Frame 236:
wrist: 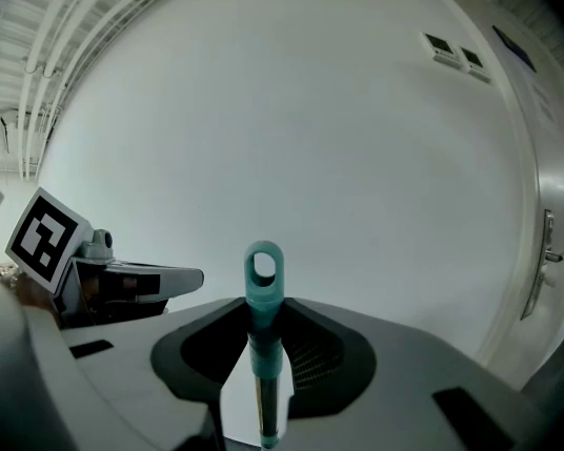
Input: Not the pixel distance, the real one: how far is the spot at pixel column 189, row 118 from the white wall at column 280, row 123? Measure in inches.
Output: 7.6
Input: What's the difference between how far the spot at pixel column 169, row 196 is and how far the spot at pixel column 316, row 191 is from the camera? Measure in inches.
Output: 1.7
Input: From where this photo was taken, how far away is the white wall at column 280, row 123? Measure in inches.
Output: 8.8
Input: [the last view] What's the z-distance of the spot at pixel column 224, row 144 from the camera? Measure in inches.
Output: 9.6
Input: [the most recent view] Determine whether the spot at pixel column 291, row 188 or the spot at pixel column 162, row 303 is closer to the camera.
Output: spot at pixel column 162, row 303
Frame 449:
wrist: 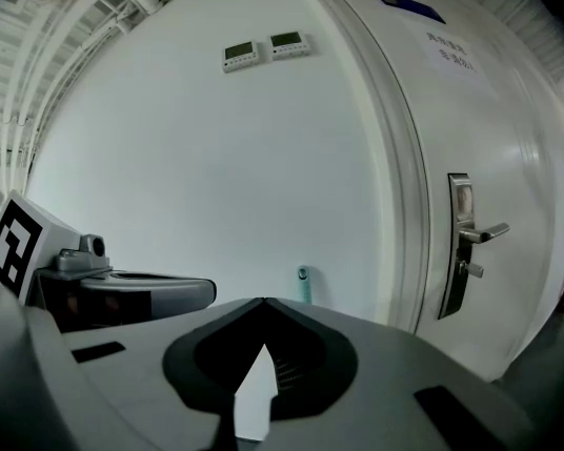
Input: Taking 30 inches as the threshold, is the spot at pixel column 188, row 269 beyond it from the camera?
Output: no
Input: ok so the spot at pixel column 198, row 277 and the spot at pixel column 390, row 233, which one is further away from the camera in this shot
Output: spot at pixel column 198, row 277
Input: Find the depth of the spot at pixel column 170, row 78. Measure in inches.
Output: 10.5
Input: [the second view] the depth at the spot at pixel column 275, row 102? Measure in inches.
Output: 10.2
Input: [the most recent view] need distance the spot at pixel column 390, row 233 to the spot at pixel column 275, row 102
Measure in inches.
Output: 12.8
